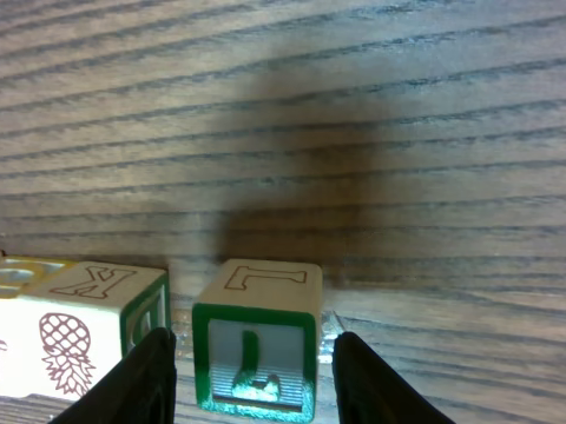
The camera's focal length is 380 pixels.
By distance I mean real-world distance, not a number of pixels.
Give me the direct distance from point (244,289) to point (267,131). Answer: Around 1.7 in, point to point.
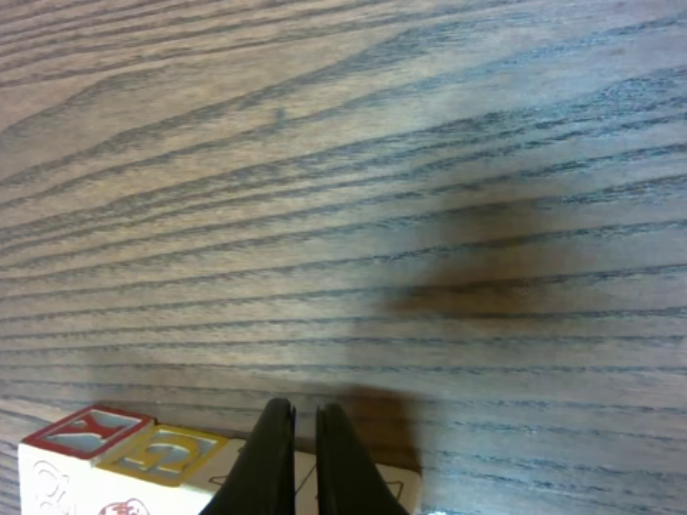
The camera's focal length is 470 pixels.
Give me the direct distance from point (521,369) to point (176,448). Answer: Around 4.1 in, point to point.
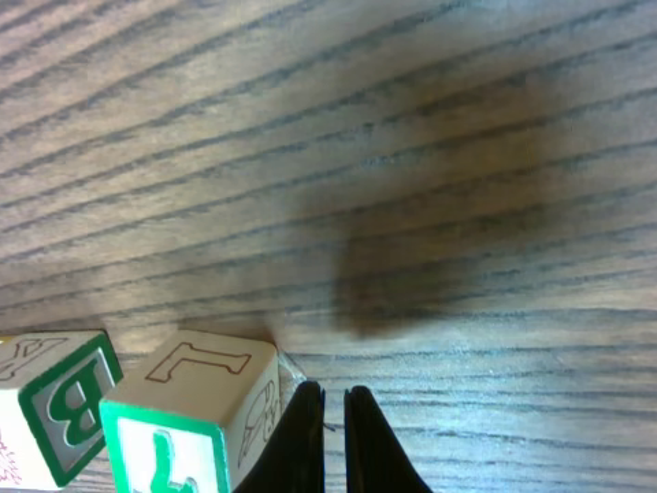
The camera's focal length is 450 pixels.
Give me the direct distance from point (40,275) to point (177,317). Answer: Around 1.7 in, point to point.
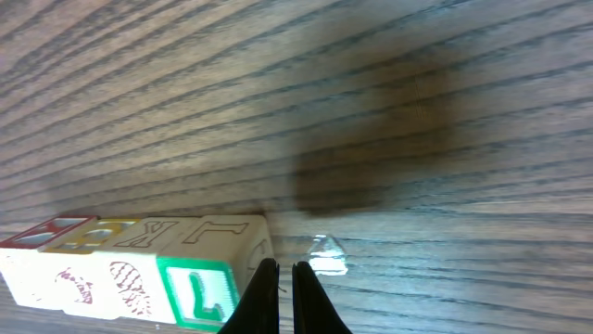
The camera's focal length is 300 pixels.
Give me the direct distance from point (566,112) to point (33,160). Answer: Around 8.4 in, point to point.
